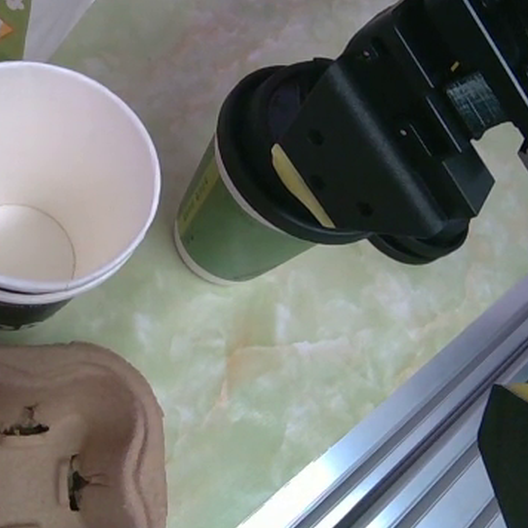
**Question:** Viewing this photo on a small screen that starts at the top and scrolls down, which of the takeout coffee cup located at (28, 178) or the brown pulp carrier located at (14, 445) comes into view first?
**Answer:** The takeout coffee cup

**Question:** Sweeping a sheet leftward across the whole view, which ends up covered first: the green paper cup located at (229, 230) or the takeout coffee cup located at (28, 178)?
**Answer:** The green paper cup

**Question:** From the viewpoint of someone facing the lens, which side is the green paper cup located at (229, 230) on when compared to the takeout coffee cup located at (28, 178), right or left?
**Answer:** Left

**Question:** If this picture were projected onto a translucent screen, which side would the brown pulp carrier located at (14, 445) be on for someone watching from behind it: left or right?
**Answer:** Right

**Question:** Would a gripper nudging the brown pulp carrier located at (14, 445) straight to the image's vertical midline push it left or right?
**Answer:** Right

